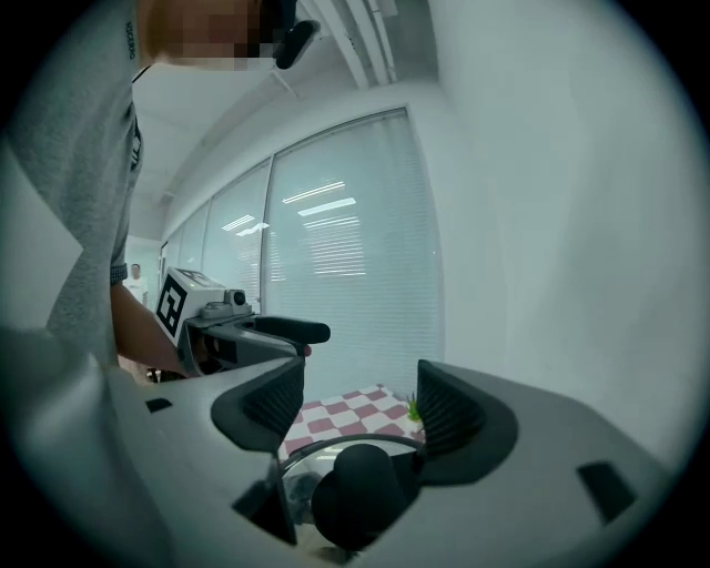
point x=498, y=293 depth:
56.8 centimeters.
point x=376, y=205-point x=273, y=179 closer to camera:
Point x=376, y=205.
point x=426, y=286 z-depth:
70.1 centimeters.
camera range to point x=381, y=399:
58.3 centimeters.
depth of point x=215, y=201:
139.7 centimeters.
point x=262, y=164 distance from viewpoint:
114.5 centimeters.
